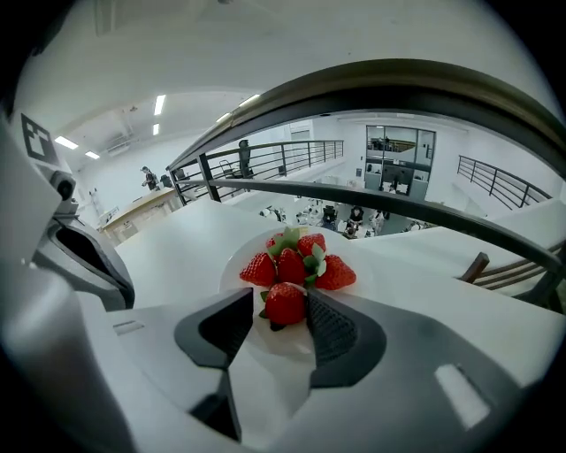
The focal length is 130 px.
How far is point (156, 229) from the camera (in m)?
0.32
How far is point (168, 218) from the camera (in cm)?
36.8
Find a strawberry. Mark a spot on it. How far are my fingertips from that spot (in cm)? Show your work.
Where the fingertips would meet: at (272, 288), depth ~ 10.7 cm
Strawberry: at (258, 272), depth ~ 12.4 cm
Forward = object depth - fingertip depth = 12.4 - 10.7 = 1.7 cm
Right of the fingertips ~ -1.5 cm
Down from the fingertips ~ -0.7 cm
Total distance = sqrt(forward**2 + right**2 + down**2) = sqrt(1.7**2 + (-1.5)**2 + (-0.7)**2) = 2.4 cm
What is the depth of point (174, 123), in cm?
377.1
